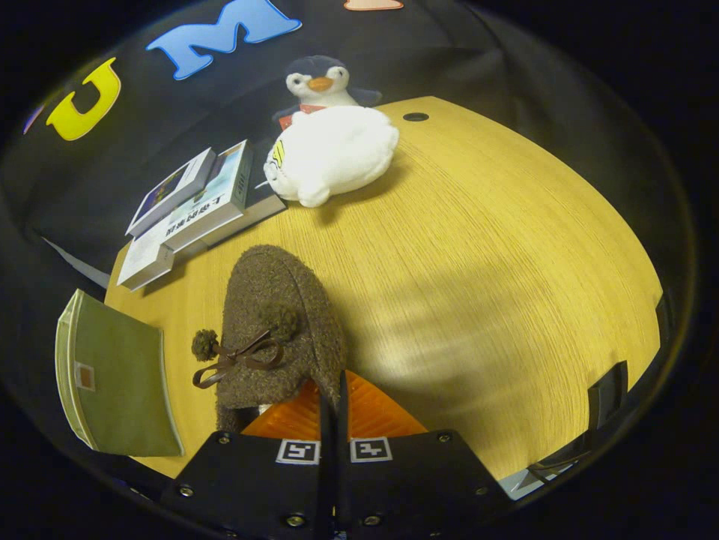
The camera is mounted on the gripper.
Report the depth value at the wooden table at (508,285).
21 cm
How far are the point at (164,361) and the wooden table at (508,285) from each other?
48 cm
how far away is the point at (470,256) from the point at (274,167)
28 cm
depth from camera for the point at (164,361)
27 cm
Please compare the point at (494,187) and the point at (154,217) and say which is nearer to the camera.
the point at (494,187)
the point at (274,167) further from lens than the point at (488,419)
yes
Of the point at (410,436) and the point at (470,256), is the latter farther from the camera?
yes
